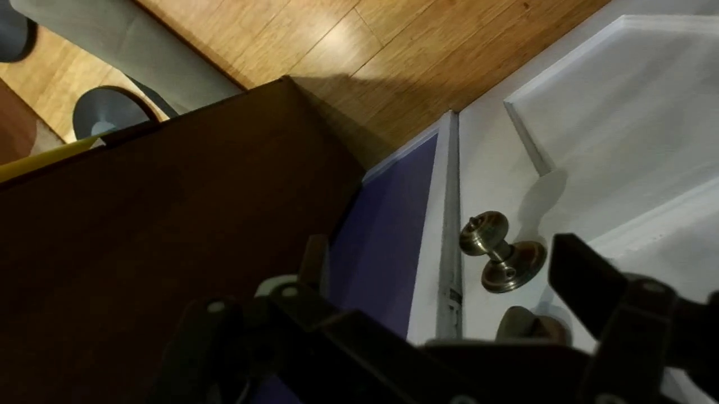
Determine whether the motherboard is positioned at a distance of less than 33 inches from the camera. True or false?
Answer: no motherboard in view
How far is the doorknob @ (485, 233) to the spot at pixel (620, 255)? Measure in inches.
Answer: 4.2
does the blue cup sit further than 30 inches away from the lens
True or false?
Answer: not in this picture
